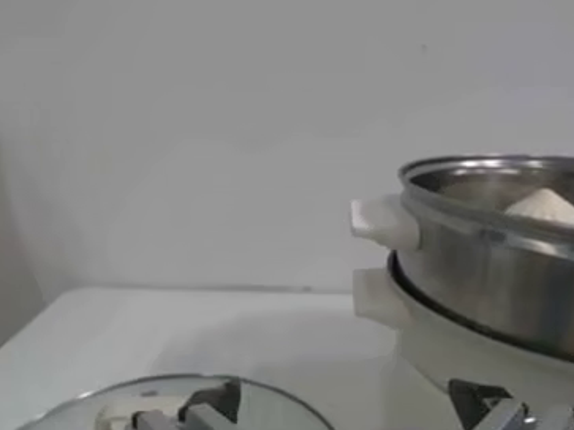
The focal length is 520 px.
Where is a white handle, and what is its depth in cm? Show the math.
Position in the image: (383, 223)
Edges: (351, 222), (416, 222)
Span in the image = 416 − 351 = 65 px
Physical span ≈ 4.4 cm
Distance from the camera = focal length × physical span ÷ span in the image = 520 × 4.4 ÷ 65 = 35.2 cm
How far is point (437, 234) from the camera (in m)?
0.328
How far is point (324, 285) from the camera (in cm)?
73.1
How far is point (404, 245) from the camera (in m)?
0.355
